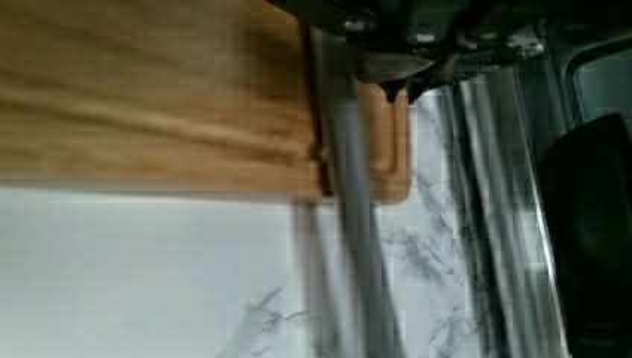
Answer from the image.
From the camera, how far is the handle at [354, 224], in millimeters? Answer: about 176 mm
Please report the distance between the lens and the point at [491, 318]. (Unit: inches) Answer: about 13.1 in
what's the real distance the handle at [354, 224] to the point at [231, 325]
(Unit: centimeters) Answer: about 5.7 cm
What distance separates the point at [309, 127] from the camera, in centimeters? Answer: about 18.5 cm
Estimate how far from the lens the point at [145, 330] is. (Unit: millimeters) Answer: about 137 mm
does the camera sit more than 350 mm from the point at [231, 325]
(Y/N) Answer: N
